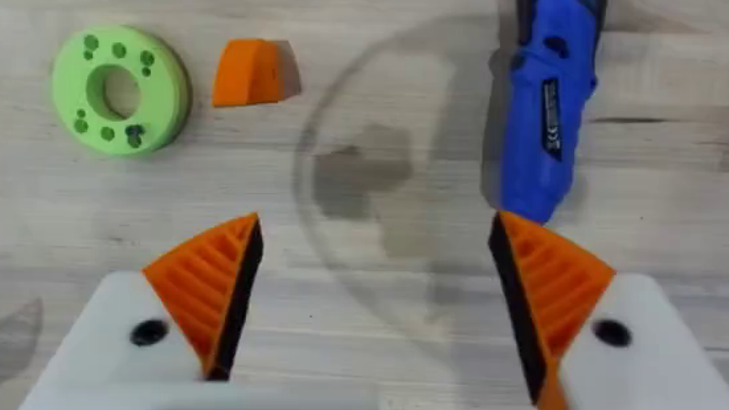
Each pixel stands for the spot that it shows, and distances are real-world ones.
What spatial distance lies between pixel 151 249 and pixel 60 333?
11.4cm

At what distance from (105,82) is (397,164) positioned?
218 millimetres

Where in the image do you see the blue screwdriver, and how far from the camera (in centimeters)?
(548, 94), 29.4 centimeters

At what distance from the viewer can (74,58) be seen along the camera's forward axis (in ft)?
1.07

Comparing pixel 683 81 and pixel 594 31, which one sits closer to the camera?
pixel 594 31

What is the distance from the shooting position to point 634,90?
331mm

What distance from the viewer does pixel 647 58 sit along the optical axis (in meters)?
0.33

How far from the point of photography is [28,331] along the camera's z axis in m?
0.40

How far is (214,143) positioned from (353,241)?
0.13 m

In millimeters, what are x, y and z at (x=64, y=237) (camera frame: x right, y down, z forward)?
(-235, 25, 380)

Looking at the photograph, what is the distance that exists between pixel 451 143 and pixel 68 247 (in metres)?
0.31

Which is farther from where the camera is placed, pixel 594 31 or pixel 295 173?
pixel 295 173

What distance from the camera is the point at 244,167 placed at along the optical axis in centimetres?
35.9

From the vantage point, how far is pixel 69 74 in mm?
329

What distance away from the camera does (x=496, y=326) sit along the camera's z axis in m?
0.38

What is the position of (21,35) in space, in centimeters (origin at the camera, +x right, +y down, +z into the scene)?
(-24.3, -12.1, 34.5)

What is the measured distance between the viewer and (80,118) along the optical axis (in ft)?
1.10

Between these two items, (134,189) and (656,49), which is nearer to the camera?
(656,49)
